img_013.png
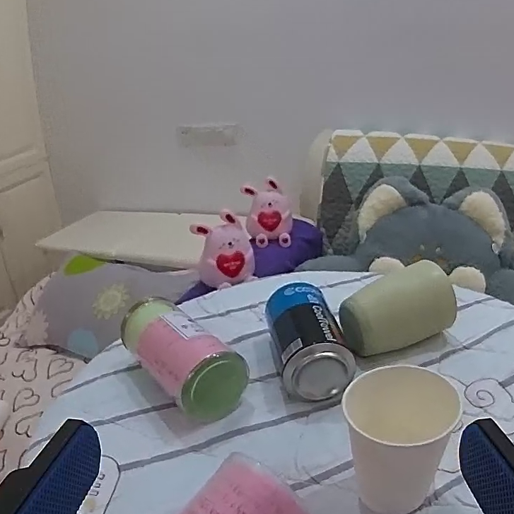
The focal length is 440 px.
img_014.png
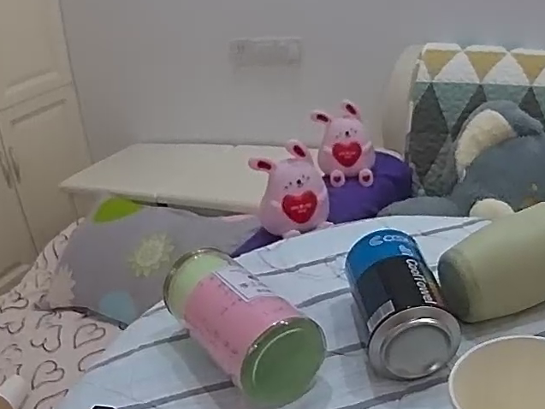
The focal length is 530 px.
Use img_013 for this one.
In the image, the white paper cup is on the right.
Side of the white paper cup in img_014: right.
